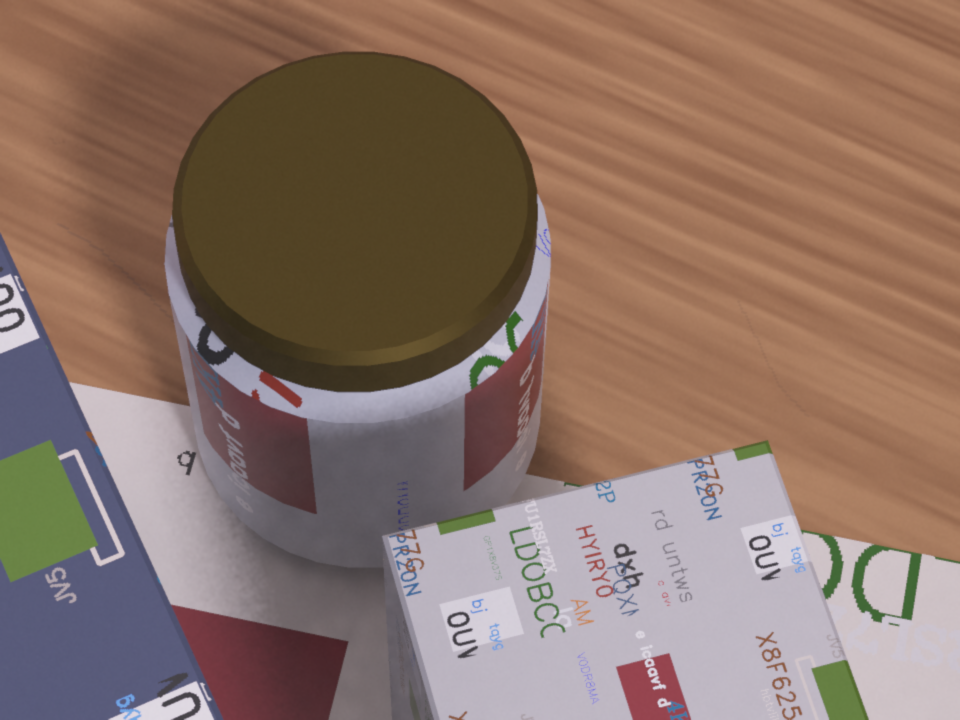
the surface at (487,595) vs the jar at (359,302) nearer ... The surface at (487,595).
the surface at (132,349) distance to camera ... 606 millimetres.
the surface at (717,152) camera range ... 632 millimetres.
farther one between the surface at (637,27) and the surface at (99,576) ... The surface at (637,27).
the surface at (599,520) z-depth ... 435 millimetres.
